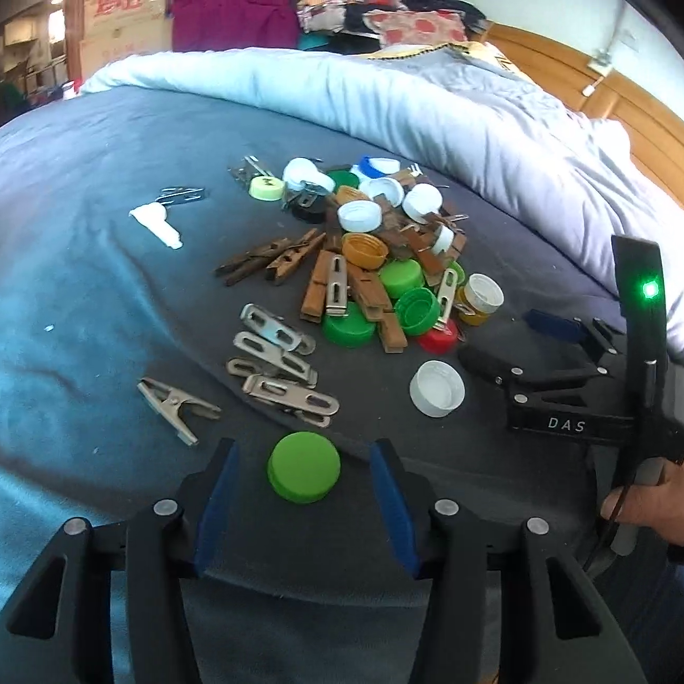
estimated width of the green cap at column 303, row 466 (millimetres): 29
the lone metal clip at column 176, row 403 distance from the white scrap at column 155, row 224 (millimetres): 151
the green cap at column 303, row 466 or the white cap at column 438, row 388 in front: green cap
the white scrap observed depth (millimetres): 206
